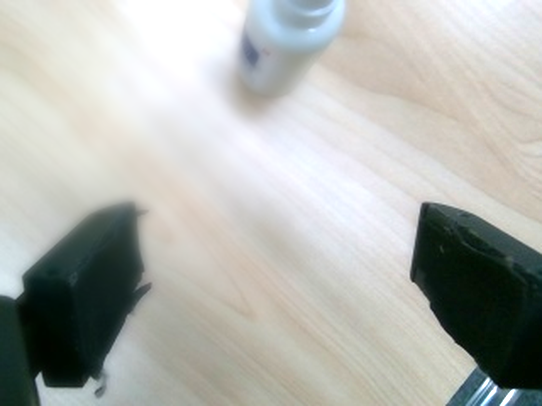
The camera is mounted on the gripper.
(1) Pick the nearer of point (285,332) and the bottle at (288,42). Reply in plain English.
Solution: It looks like the bottle at (288,42) is nearer.
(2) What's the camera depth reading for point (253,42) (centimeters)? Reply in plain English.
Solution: Looks like 12.5 cm.
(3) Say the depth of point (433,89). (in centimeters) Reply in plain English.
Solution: Point (433,89) sits about 17.9 cm away.
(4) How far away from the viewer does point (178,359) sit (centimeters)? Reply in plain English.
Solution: Estimated at 15.6 cm.
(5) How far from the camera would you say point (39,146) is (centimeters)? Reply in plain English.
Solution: Roughly 14.6 cm.
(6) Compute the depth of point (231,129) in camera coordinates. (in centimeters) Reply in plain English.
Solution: The depth is 16.1 cm.
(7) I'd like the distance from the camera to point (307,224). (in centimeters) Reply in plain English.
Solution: Point (307,224) sits about 16.7 cm away.
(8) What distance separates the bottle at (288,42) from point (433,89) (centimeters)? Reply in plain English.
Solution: That's roughly 9.5 cm.
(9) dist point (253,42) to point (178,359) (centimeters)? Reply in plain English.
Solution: Close to 13.0 cm.
